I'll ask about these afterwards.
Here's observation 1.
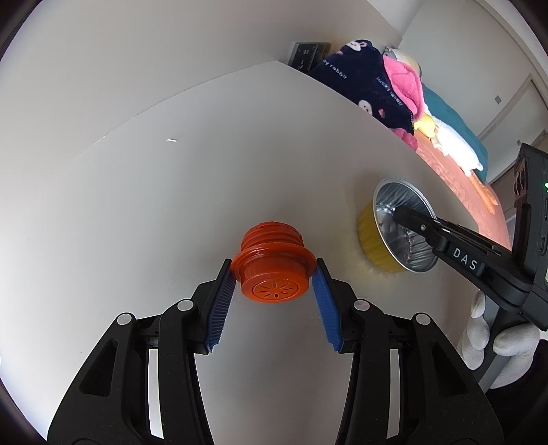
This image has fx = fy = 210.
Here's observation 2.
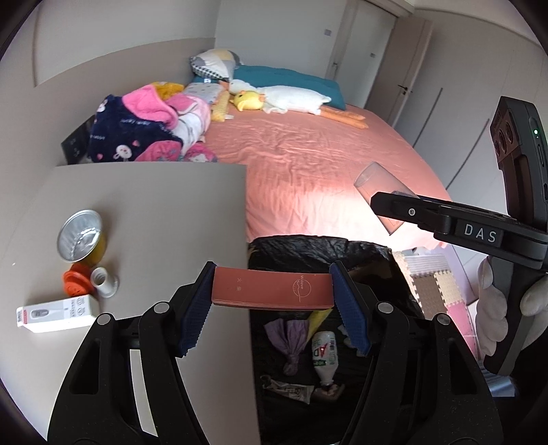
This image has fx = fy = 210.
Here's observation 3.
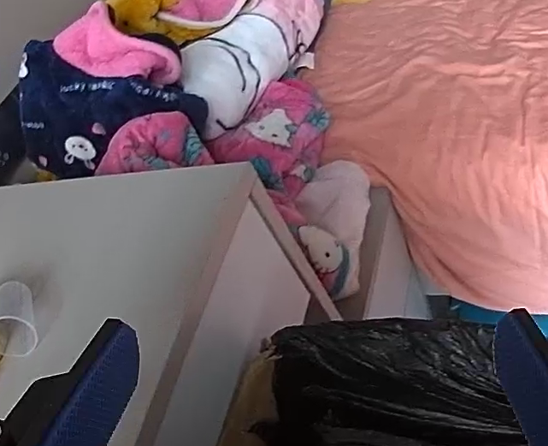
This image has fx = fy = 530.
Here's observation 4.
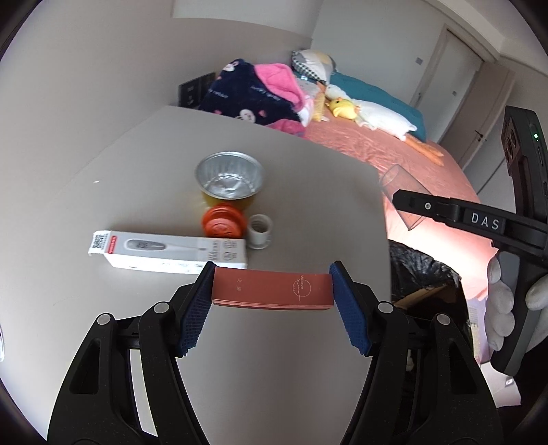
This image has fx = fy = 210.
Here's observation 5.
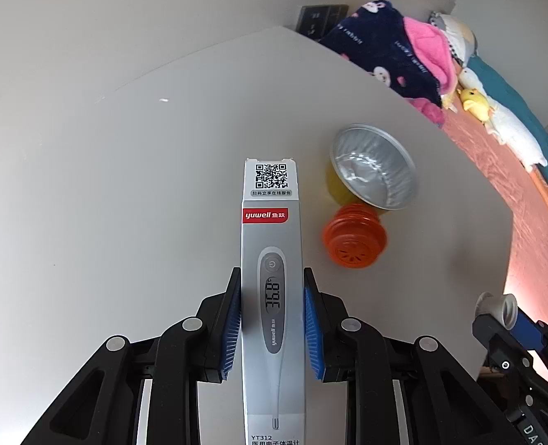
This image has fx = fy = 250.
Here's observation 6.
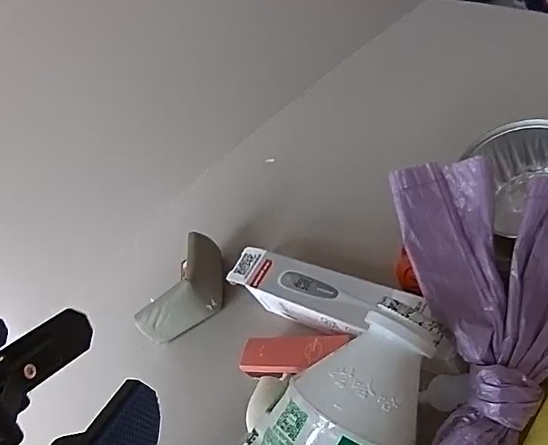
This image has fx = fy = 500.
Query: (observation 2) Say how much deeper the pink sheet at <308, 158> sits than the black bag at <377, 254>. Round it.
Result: 0.59 metres
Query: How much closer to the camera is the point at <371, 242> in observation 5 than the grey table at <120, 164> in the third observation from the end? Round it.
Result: 0.10 metres
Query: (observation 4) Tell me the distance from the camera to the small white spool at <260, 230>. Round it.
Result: 0.22 metres
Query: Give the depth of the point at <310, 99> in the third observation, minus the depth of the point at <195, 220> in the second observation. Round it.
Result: 0.54 metres
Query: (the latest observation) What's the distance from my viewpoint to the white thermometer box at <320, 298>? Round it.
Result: 0.26 metres
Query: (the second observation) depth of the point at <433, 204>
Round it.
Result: 0.10 metres
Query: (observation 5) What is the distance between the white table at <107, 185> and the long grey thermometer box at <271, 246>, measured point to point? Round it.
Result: 0.16 metres
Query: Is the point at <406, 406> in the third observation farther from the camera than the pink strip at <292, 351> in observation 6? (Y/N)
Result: Y
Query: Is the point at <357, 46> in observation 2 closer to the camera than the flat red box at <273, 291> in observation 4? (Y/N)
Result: N
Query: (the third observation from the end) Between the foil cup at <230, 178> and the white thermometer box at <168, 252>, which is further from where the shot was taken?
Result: the foil cup
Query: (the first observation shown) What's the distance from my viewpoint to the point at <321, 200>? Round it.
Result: 0.18 metres
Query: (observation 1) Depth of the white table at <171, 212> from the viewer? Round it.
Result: 0.14 metres
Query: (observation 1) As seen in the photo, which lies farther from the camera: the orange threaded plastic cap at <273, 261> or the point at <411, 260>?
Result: the point at <411, 260>
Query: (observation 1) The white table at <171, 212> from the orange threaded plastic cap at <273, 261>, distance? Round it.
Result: 0.09 metres
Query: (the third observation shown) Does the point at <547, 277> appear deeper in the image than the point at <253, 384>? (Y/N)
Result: Y
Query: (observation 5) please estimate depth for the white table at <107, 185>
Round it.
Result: 0.17 metres
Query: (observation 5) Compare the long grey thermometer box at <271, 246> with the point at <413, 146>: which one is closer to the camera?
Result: the long grey thermometer box at <271, 246>
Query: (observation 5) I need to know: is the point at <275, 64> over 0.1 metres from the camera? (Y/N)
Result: Y
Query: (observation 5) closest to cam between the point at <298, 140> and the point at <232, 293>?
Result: the point at <232, 293>
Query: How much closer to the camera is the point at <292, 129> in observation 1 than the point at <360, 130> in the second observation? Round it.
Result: 1.20 metres
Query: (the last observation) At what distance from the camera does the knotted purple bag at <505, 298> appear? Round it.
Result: 0.19 metres
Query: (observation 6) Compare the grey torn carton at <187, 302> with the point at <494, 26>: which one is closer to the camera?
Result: the grey torn carton at <187, 302>
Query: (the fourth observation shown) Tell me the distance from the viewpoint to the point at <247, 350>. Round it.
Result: 0.16 metres
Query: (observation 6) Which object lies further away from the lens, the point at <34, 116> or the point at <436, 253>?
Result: the point at <34, 116>
